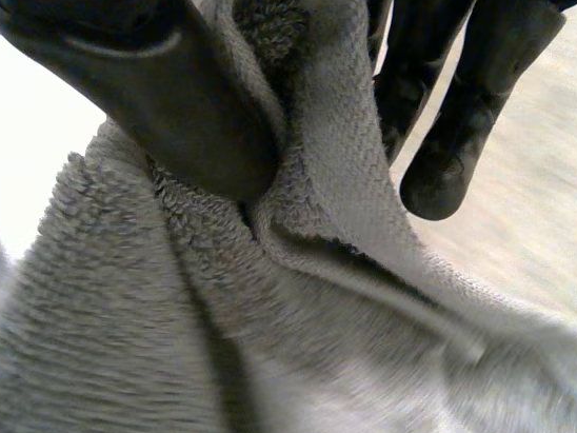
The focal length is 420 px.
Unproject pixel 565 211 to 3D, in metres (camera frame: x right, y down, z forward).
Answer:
(0.343, -0.007, 0.498)

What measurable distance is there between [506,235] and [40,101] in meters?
0.651

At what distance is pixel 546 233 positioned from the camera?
0.506 m

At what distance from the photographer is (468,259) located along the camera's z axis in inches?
21.47

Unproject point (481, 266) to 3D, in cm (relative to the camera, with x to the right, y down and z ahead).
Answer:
(25.5, 6.5, 53.6)

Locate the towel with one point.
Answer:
(284, 322)

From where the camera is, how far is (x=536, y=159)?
518 mm

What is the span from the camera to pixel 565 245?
49.5cm

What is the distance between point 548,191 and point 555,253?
78 mm

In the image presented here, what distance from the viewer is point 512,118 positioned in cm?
53.5

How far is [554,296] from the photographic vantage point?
1.628 feet

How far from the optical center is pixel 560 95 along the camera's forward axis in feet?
1.680

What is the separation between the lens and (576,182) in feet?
1.628
